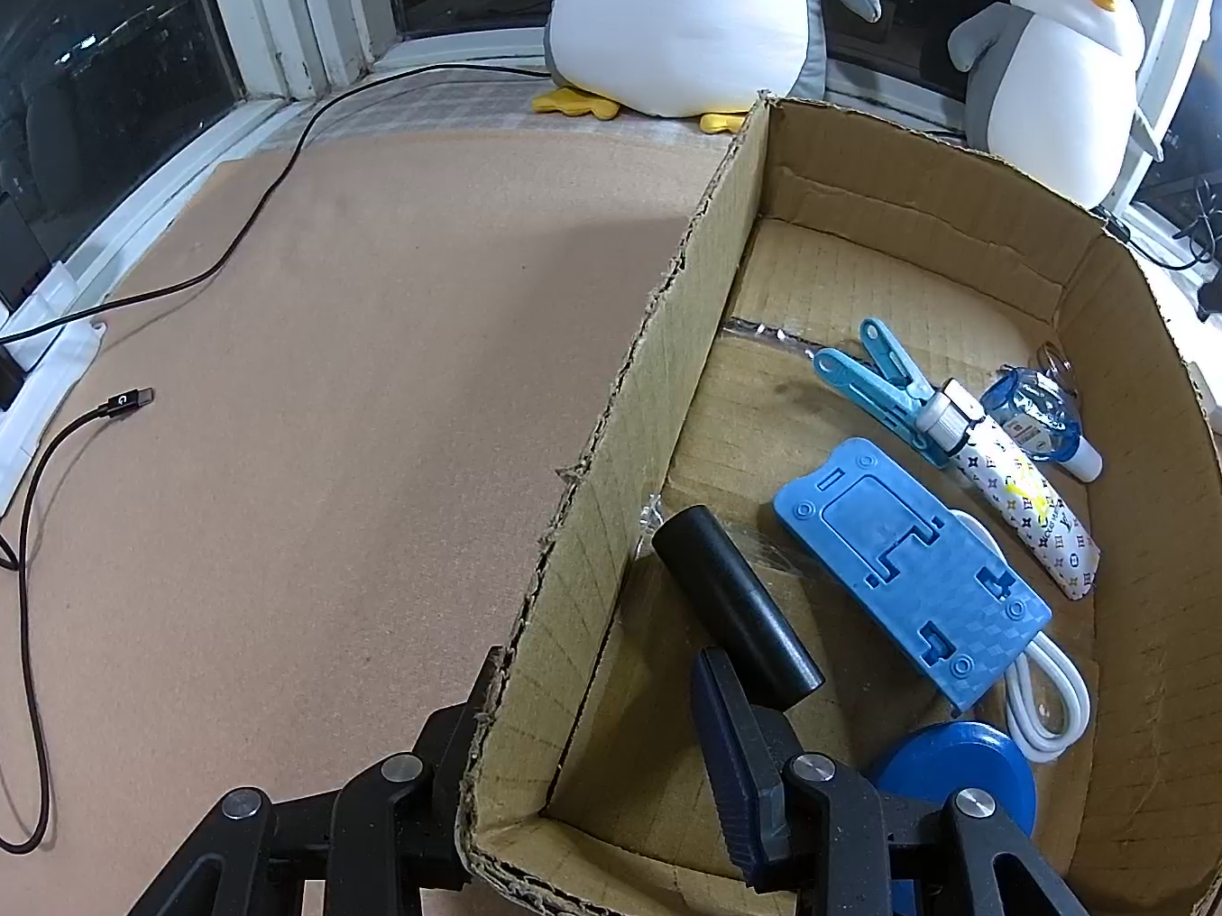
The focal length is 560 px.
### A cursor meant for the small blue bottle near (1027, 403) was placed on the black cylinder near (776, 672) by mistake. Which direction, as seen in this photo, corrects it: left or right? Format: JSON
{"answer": "right"}

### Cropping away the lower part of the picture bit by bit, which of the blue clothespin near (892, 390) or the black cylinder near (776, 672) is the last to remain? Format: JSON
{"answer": "the blue clothespin"}

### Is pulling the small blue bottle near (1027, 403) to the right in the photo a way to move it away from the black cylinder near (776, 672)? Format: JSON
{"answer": "yes"}

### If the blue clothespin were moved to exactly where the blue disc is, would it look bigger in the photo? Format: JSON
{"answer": "yes"}

